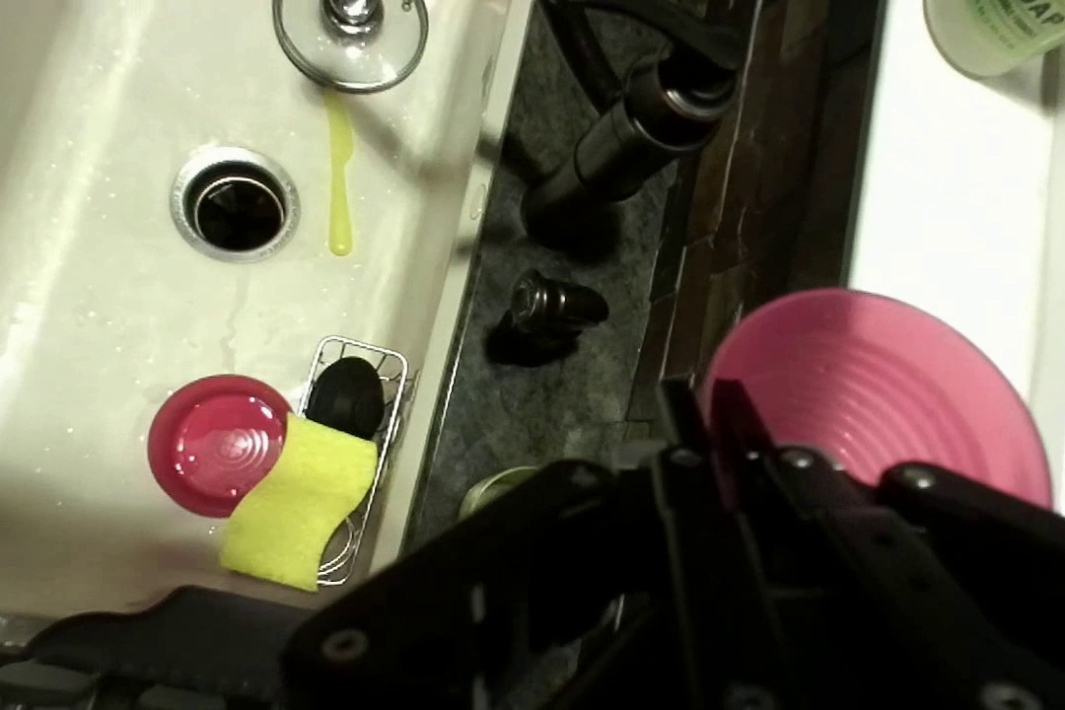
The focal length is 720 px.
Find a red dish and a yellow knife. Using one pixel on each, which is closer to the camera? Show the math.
Red dish: pixel (219, 444), depth ≈ 64.6 cm
Yellow knife: pixel (340, 187), depth ≈ 72.7 cm
Comparison: 64.6 < 72.7
Closer to the camera: red dish
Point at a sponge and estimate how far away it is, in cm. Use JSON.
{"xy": [300, 503], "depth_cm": 52.5}
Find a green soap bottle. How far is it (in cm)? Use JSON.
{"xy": [1003, 31], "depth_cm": 31.1}
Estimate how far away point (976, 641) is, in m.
0.076
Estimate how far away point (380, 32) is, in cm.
74.5
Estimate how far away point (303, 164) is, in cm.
71.9
